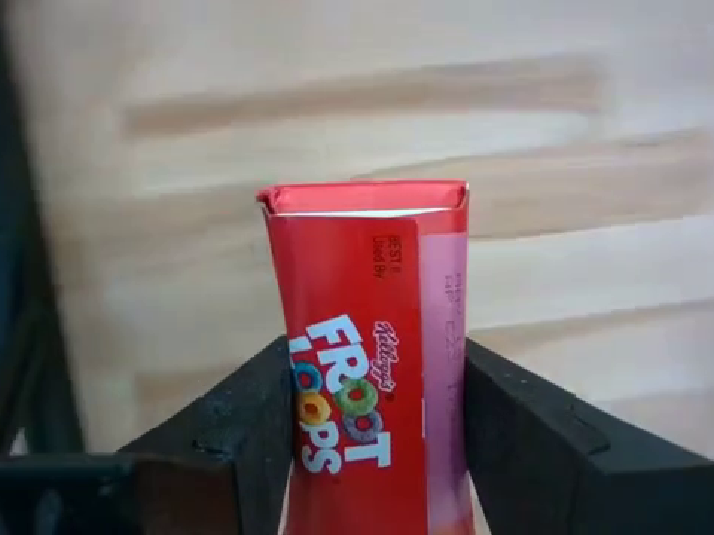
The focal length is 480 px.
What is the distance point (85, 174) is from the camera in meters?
0.23

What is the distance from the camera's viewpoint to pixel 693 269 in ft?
0.85

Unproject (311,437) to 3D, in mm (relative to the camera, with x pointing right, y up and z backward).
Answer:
(-8, -31, -86)

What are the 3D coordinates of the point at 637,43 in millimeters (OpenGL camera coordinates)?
(137, 110, -244)

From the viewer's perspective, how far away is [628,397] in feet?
0.87

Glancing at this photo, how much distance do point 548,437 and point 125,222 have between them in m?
0.22

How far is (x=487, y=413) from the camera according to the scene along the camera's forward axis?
8.3 cm

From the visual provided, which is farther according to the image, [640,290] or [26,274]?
[640,290]

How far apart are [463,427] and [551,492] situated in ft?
0.09

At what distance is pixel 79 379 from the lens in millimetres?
239

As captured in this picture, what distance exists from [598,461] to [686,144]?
25.3cm

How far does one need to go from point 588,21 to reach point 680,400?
8.04 inches

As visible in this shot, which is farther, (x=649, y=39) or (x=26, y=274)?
(x=649, y=39)

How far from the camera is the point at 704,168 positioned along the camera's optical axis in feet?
0.83

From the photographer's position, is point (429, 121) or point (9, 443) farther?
point (429, 121)

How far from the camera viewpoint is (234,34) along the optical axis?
0.23m

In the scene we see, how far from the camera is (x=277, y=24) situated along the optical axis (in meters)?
0.23
